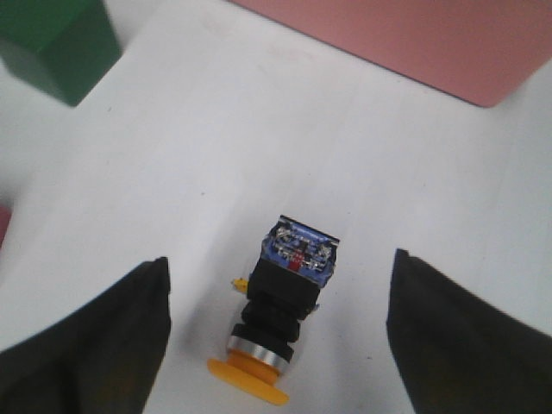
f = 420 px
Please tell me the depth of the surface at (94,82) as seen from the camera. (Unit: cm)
26.3 centimeters
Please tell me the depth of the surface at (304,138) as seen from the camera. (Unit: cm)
25.8 centimeters
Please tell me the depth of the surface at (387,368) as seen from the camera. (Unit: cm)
20.6 centimeters
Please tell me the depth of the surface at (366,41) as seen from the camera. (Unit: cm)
26.5 centimeters
